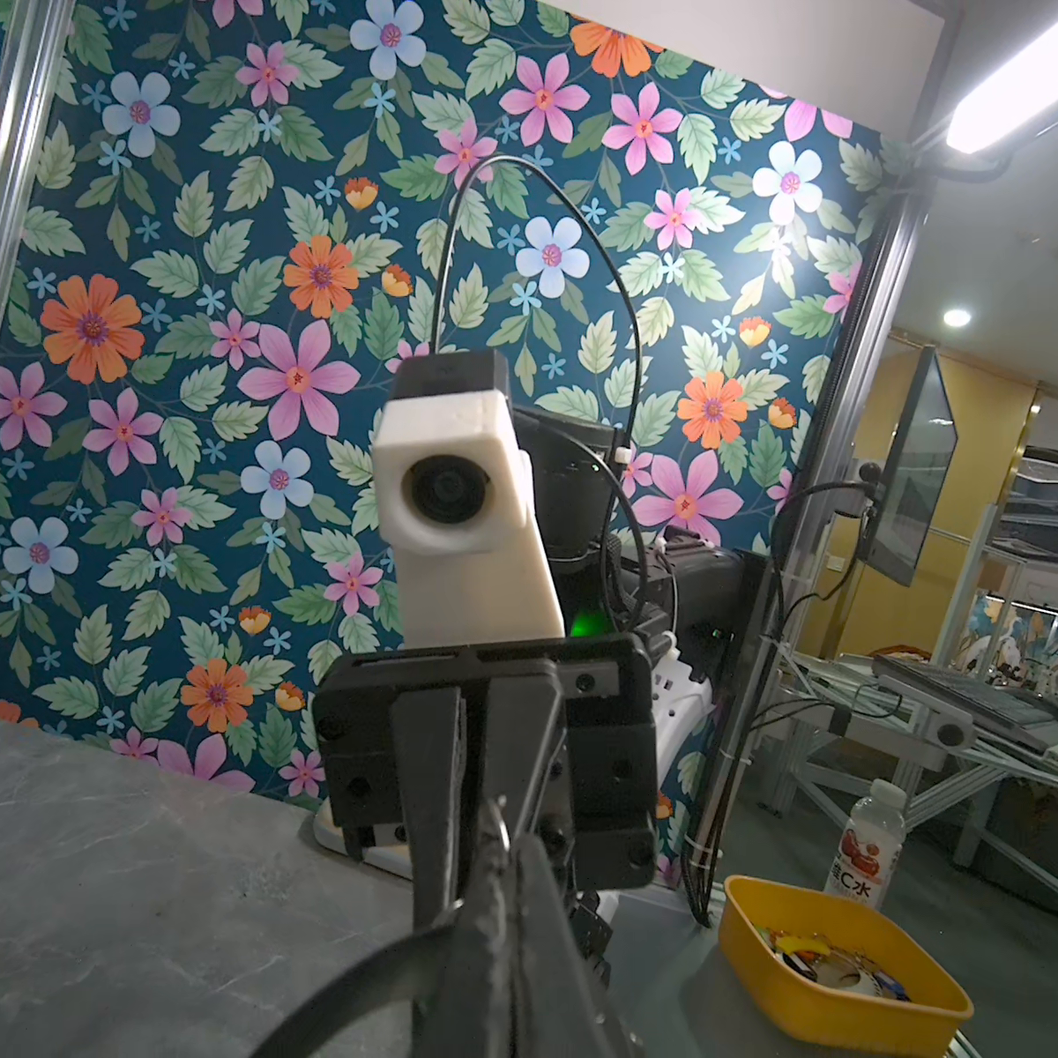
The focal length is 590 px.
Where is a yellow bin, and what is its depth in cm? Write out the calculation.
Pixel: (823, 1016)
Edge pixels: (721, 946), (970, 1002)
Span in the image = √((970 - 721)² + (1002 - 946)²) = 255 px
Real span ≈ 25.6 cm
Distance from the camera = focal length · real span / span in the image = 590 · 25.6 / 255 = 59.2 cm
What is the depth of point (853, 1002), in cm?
56.8
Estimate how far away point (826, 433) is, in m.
0.722
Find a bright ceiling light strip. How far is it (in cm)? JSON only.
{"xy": [1022, 93], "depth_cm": 53.8}
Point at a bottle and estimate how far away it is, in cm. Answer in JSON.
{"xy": [875, 831], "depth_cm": 78.1}
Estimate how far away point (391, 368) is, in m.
0.719
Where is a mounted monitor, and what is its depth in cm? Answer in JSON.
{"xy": [922, 450], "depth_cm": 64.9}
